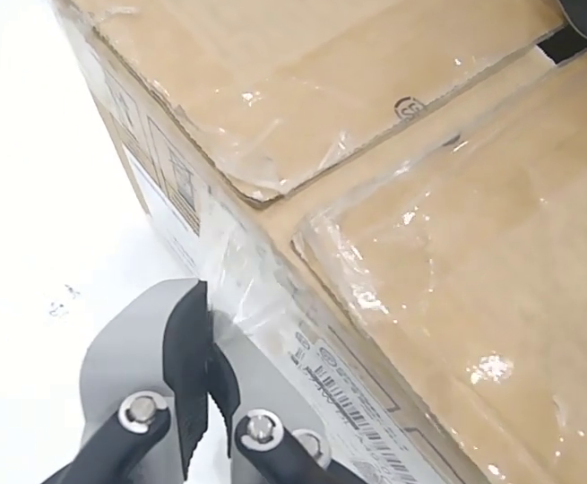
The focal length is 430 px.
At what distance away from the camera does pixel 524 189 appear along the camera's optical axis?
0.135 meters

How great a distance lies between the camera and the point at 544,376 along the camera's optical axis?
11.4 centimetres

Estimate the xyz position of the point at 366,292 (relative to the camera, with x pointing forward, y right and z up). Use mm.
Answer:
(114, 18, -13)

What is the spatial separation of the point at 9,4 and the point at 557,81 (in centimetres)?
42.0

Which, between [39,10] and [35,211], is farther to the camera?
[39,10]

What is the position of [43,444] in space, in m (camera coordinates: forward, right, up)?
(0.219, -0.149, -0.120)

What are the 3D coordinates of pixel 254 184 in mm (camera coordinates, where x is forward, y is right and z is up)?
(119, -11, 15)

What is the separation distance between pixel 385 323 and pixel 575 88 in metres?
0.098

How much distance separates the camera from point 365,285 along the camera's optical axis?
115 mm

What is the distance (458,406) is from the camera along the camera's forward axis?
0.349ft

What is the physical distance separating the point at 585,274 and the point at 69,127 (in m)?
0.325

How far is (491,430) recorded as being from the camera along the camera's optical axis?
10.5 cm

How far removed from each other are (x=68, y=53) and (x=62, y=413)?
0.287 meters

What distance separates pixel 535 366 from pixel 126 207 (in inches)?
10.10

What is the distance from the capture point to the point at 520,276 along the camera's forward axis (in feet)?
0.409

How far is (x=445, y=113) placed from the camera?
0.142m

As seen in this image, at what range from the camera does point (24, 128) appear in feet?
1.024

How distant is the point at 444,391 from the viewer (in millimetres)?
107

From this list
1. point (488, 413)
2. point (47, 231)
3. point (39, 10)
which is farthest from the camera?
point (39, 10)

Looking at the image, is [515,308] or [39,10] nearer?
[515,308]

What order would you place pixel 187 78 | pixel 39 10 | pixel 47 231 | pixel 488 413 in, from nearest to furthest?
pixel 488 413 < pixel 187 78 < pixel 47 231 < pixel 39 10

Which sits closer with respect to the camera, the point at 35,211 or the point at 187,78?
the point at 187,78

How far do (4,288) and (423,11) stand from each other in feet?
0.896
